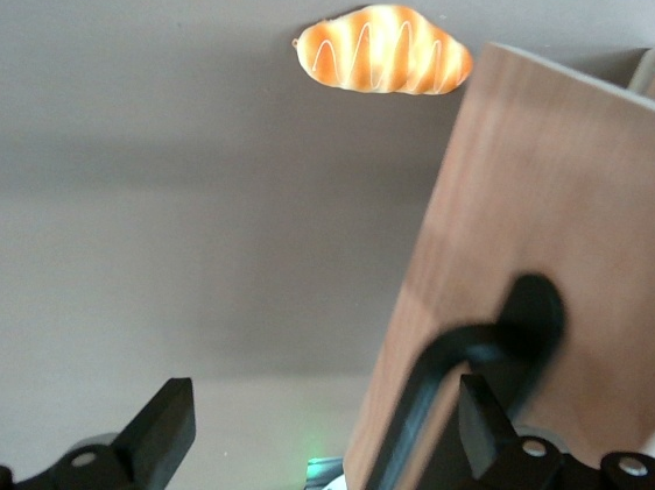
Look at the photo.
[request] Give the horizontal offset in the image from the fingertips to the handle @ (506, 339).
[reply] right: 6.6 centimetres
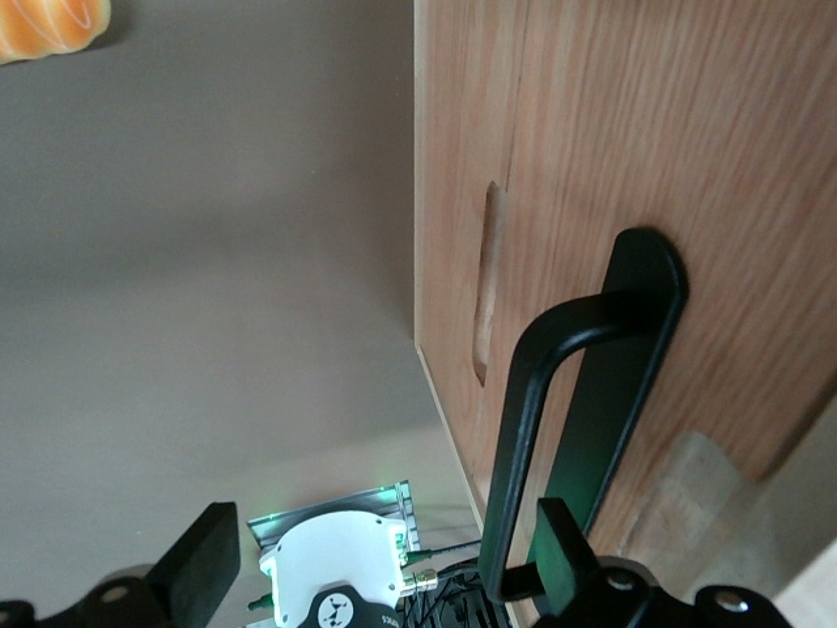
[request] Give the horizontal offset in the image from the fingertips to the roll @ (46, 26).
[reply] left: 17.5 centimetres
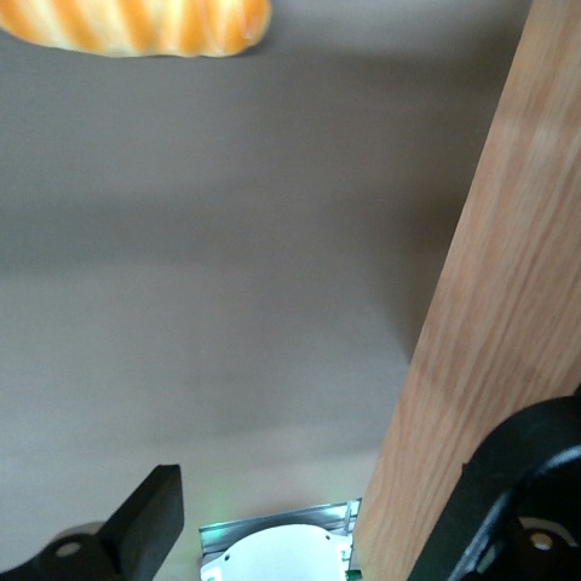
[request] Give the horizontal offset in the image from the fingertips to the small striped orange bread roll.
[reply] left: 9.4 centimetres
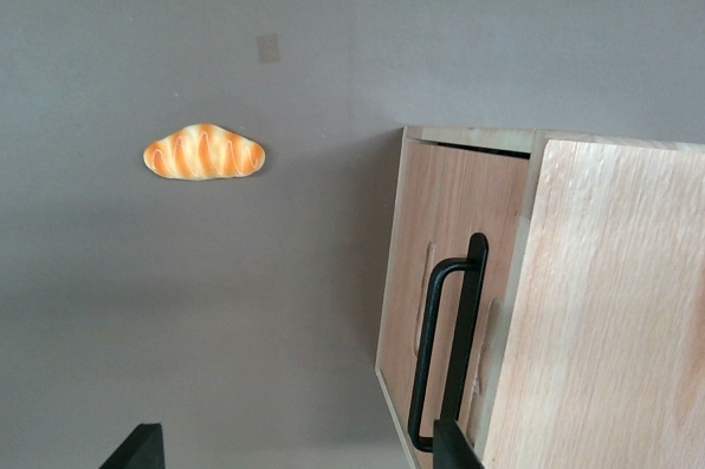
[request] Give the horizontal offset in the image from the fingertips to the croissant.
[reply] left: 12.6 centimetres
